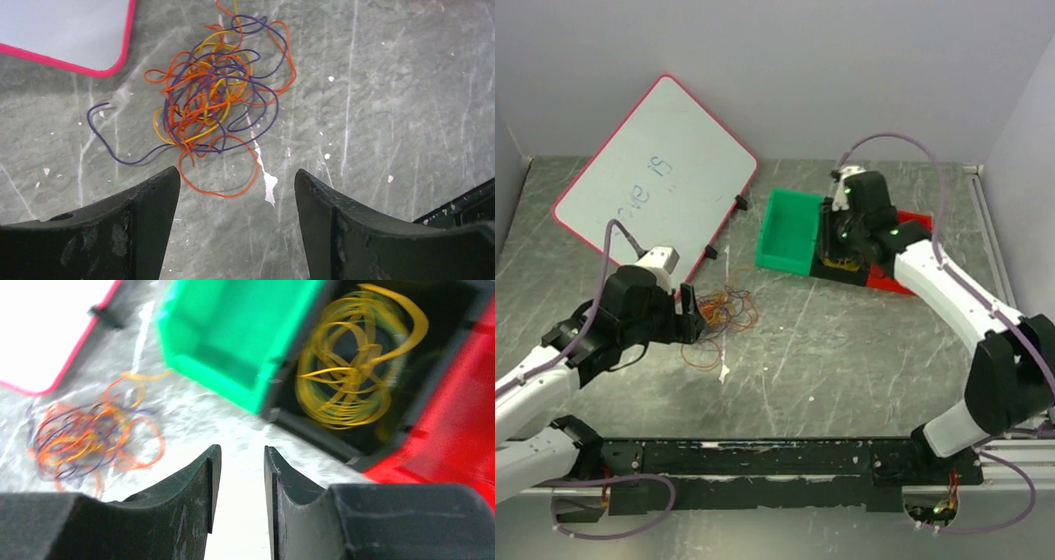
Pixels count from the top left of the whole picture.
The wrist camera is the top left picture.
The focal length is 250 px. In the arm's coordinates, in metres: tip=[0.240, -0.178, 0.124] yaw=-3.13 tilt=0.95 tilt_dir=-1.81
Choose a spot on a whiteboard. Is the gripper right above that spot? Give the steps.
Whiteboard: at (58, 29)
Where the gripper would land: (202, 160)
Gap right in the picture ≈ -0.114 m
Gap up in the picture ≈ 0.097 m
Picture right, in the arm's axes = (cos(yaw), sin(yaw)) = (cos(-3.13), sin(-3.13)) = (-1.000, -0.012)
Picture up, in the arm's axes = (-sin(yaw), cos(yaw)) = (0.012, -1.000)
Move = gap right × picture right + gap up × picture up = -0.114 × (-1.000, -0.012) + 0.097 × (0.012, -1.000) = (0.115, -0.096) m
New position = tip + move = (0.240, -0.178) + (0.115, -0.096) = (0.355, -0.274) m
Length of the move = √(0.115² + (-0.096)²) = 0.150 m
Lined up (within 0.02 m)? 0.150 ≥ 0.02, so no
